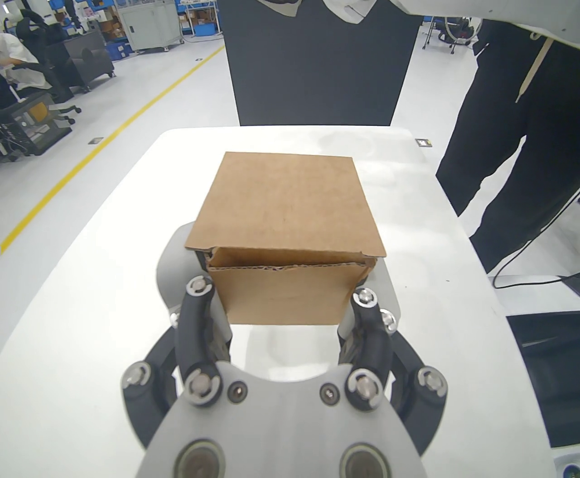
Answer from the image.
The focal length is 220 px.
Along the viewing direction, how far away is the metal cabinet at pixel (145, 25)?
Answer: Around 382 centimeters.
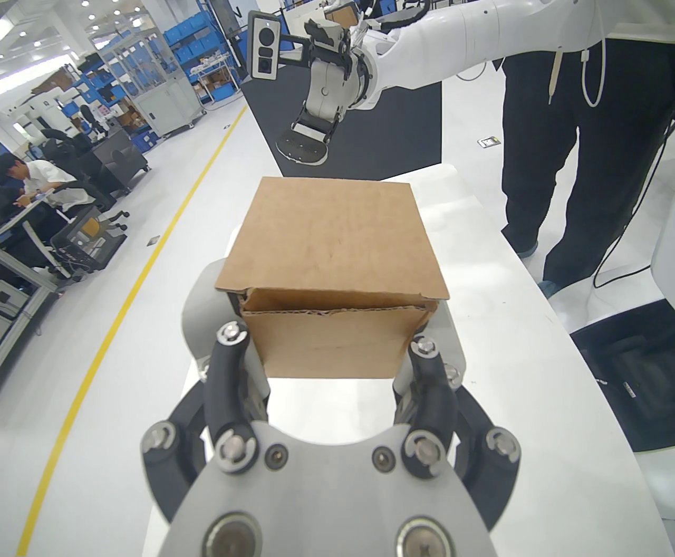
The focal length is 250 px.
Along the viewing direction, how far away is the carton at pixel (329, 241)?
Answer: Around 11 centimeters.
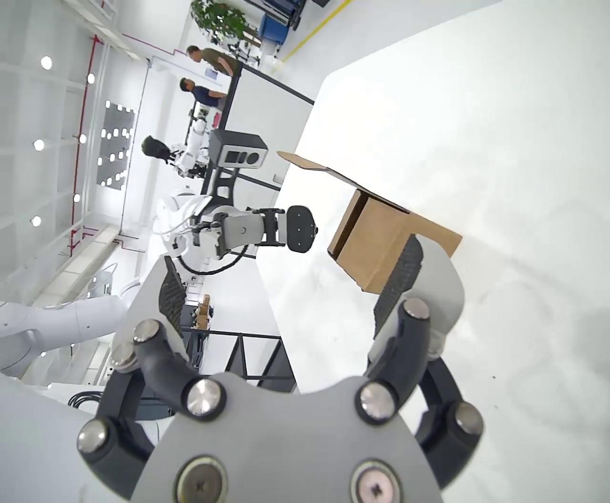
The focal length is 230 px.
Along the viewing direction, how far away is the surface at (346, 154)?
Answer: Around 44 centimeters.
